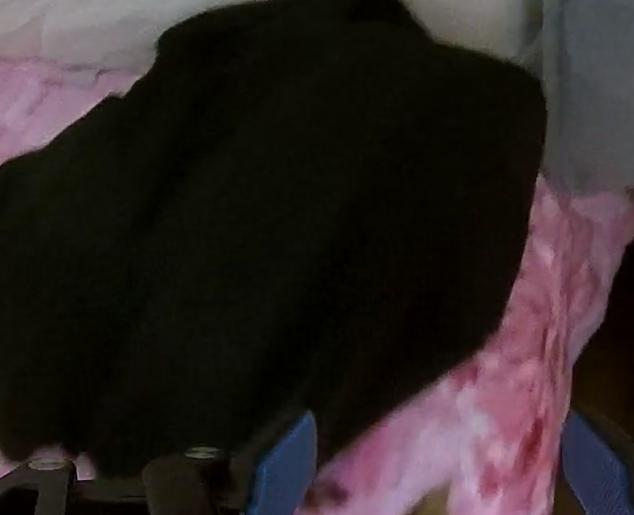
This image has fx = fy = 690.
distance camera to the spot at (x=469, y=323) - 0.380 meters
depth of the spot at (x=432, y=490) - 0.363 meters
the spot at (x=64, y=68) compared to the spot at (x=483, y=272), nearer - the spot at (x=483, y=272)
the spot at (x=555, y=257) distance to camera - 0.428 meters
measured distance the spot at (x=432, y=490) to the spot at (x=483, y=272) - 0.121 meters
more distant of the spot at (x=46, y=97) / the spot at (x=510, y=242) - the spot at (x=46, y=97)
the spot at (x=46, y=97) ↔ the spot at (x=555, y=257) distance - 0.463 meters
